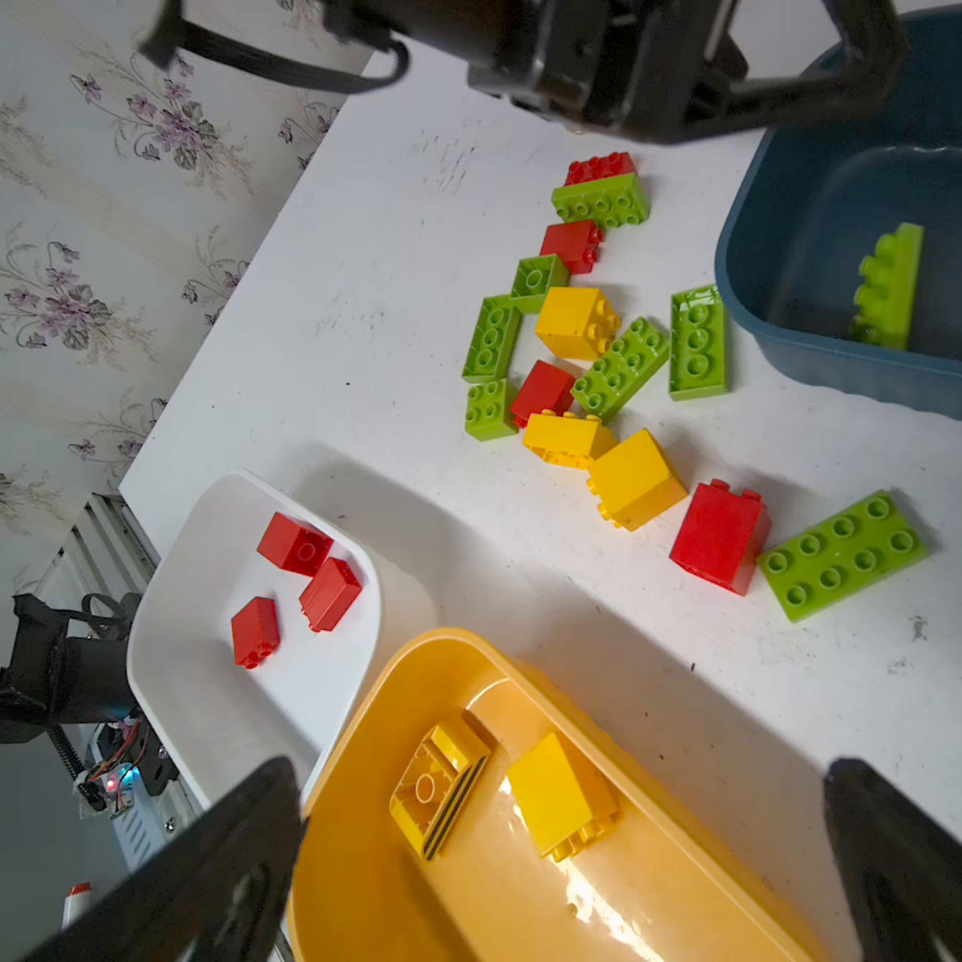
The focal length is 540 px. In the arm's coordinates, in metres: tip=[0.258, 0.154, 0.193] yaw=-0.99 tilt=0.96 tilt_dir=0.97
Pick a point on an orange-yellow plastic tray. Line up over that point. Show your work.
Orange-yellow plastic tray: pixel (652, 896)
Where the gripper would land: (748, 743)
Error right in the image ≈ -0.049 m
Error up in the image ≈ -0.060 m
Image right, in the arm's axes = (cos(yaw), sin(yaw)) = (cos(-0.99), sin(-0.99)) = (0.549, -0.836)
Image up, in the arm's axes = (-sin(yaw), cos(yaw)) = (0.836, 0.549)
Move = error right * image right + error up * image up = -0.049 * (0.549, -0.836) + (-0.060) * (0.836, 0.549) = (-0.077, 0.008) m
New position = tip + move = (0.258, 0.154) + (-0.077, 0.008) = (0.181, 0.162) m
Length of the move = sqrt((-0.077)^2 + 0.008^2) = 0.077 m
Lined up before moving (within 0.02 m)? 0.077 >= 0.02, so no
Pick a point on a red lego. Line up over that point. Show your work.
Red lego: pixel (726, 526)
Where the gripper would land: (748, 743)
Error right in the image ≈ 0.007 m (measured parallel to the ground, though from here the point appears left of the landing spot)
Error up in the image ≈ 0.086 m
Image right, in the arm's axes = (cos(yaw), sin(yaw)) = (cos(-0.99), sin(-0.99)) = (0.549, -0.836)
Image up, in the arm's axes = (-sin(yaw), cos(yaw)) = (0.836, 0.549)
Move = error right * image right + error up * image up = 0.007 * (0.549, -0.836) + 0.086 * (0.836, 0.549) = (0.076, 0.041) m
New position = tip + move = (0.258, 0.154) + (0.076, 0.041) = (0.334, 0.195) m
Length of the move = sqrt(0.076^2 + 0.041^2) = 0.086 m
Lined up before moving (within 0.02 m)? 0.086 >= 0.02, so no
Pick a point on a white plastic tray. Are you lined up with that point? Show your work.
White plastic tray: pixel (229, 716)
Where the gripper would land: (748, 743)
Error right in the image ≈ -0.359 m
Error up in the image ≈ 0.011 m
Image right, in the arm's axes = (cos(yaw), sin(yaw)) = (cos(-0.99), sin(-0.99)) = (0.549, -0.836)
Image up, in the arm's axes = (-sin(yaw), cos(yaw)) = (0.836, 0.549)
Move = error right * image right + error up * image up = -0.359 * (0.549, -0.836) + 0.011 * (0.836, 0.549) = (-0.188, 0.306) m
New position = tip + move = (0.258, 0.154) + (-0.188, 0.306) = (0.070, 0.460) m
Length of the move = sqrt((-0.188)^2 + 0.306^2) = 0.359 m
Lined up (within 0.02 m)? 0.359 >= 0.02, so no
